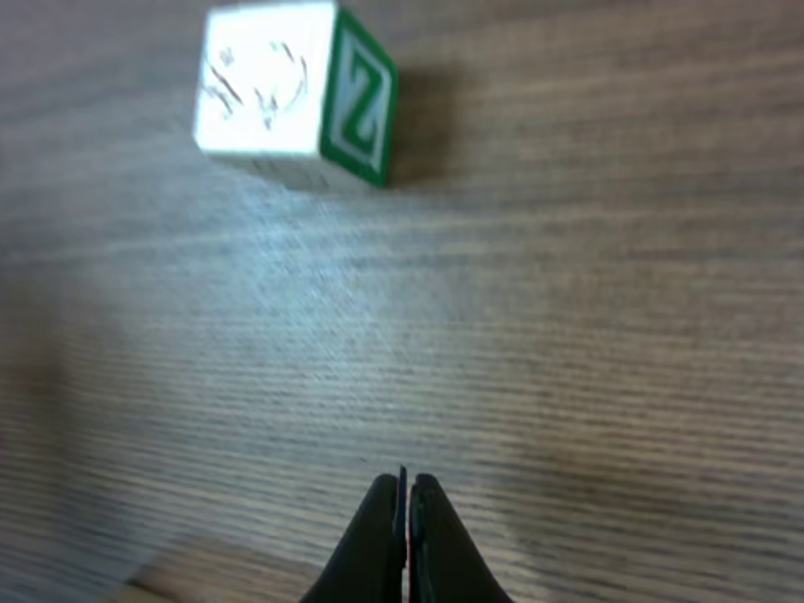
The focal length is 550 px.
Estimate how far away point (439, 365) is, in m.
0.123
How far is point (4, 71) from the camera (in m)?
0.186
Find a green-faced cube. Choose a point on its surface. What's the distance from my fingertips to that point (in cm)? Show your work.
Where the fingertips would meet: pixel (405, 499), depth ≈ 9.5 cm
Green-faced cube: pixel (298, 72), depth ≈ 10.3 cm
Forward = object depth − fingertip depth = 10.3 − 9.5 = 0.8 cm
Right of the fingertips ≈ -2.0 cm
Down from the fingertips ≈ -7.8 cm
Straight-line distance = √(forward² + right² + down²) = √(0.8² + (-2.0)² + (-7.8)²) = 8.1 cm
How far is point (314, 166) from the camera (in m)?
0.111
